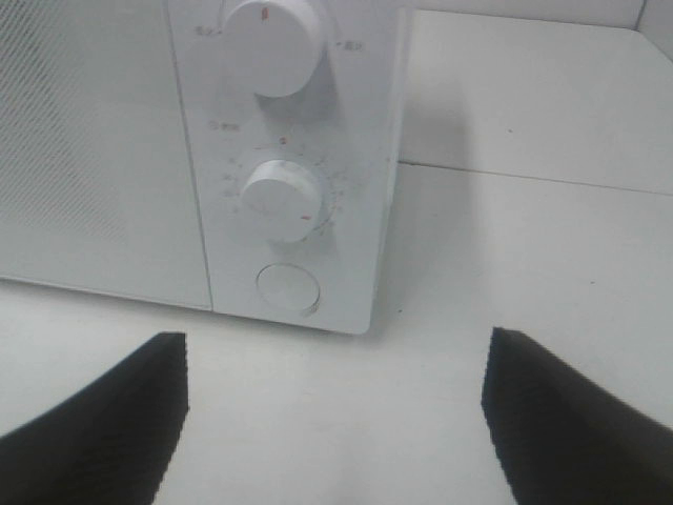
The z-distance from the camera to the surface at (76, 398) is 8.5 centimetres.
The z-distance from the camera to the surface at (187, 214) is 27.2 centimetres.
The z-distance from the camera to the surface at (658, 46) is 85.7 centimetres.
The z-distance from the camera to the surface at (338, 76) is 21.5 centimetres.
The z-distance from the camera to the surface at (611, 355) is 32.8 centimetres.
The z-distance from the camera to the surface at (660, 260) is 41.2 centimetres.
